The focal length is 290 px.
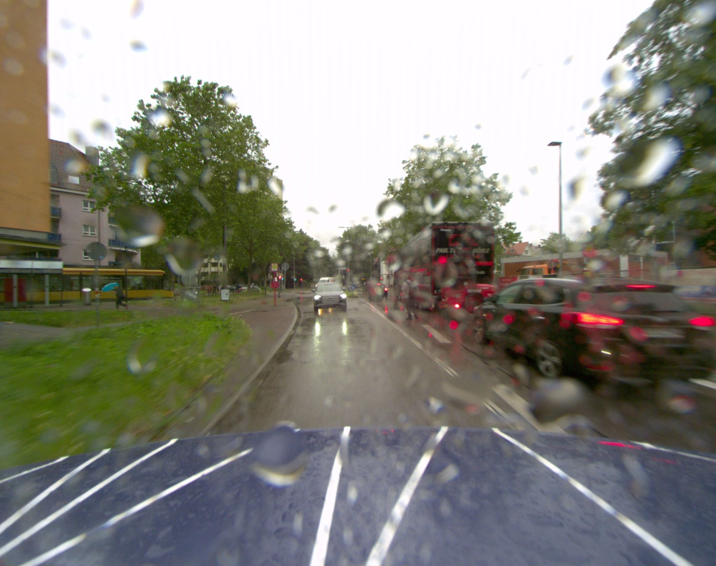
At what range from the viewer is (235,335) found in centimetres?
802

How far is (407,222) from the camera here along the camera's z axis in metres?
31.3

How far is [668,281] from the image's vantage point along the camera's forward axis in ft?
34.5

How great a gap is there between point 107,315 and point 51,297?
11.4 meters

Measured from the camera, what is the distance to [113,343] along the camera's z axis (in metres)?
6.93

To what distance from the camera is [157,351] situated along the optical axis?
5.80 meters

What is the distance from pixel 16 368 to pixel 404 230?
29269 mm

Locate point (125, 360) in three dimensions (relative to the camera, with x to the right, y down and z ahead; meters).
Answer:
(-4.00, 1.33, 4.80)

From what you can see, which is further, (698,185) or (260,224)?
(260,224)

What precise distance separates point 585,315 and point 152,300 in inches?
1008

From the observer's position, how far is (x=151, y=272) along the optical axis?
81.7ft

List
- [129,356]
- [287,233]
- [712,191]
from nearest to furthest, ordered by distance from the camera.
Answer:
[129,356] < [712,191] < [287,233]

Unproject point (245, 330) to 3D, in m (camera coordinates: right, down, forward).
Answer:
(-3.65, 1.52, 9.16)

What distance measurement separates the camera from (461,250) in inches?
472

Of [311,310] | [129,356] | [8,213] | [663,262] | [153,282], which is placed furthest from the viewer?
[663,262]

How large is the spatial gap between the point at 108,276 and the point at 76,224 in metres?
14.6

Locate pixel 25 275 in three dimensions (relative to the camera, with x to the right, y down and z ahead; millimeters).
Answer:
(-23500, -546, 19482)

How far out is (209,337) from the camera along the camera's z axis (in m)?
7.34

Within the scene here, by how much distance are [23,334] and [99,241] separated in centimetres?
3037

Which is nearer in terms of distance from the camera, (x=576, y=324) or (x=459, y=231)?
(x=576, y=324)

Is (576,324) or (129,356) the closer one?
(576,324)

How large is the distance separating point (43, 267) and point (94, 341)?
19368mm

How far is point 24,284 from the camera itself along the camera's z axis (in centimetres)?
1784
